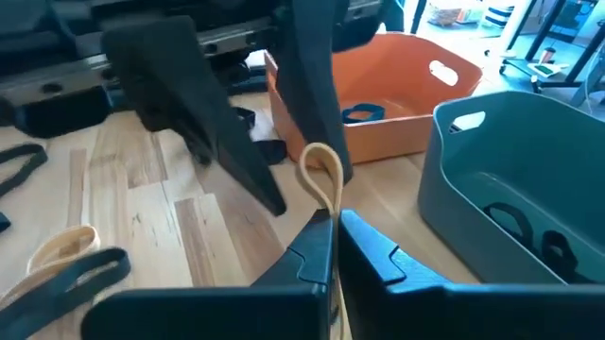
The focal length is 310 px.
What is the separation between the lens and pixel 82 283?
232 mm

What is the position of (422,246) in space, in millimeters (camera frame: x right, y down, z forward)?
(120, 79, 321)

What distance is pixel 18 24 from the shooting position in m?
0.09

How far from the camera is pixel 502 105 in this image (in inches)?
14.10

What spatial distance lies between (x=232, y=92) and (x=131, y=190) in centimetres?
25.4

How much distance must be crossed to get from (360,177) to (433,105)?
0.626 ft

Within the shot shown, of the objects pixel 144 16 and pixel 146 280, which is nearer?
pixel 144 16

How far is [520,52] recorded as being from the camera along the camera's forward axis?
11.001 ft

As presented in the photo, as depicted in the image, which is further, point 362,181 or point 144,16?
point 362,181

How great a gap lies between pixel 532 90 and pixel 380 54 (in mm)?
3066

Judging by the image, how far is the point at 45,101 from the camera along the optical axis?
12.3 cm

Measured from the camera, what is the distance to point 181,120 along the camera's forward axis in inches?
5.06

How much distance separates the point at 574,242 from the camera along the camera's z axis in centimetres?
33.5

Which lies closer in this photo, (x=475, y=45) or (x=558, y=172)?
(x=558, y=172)

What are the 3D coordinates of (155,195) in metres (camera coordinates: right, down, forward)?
(-0.170, 0.028, 0.340)

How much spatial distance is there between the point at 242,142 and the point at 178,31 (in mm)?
42

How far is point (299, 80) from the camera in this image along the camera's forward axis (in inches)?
5.03
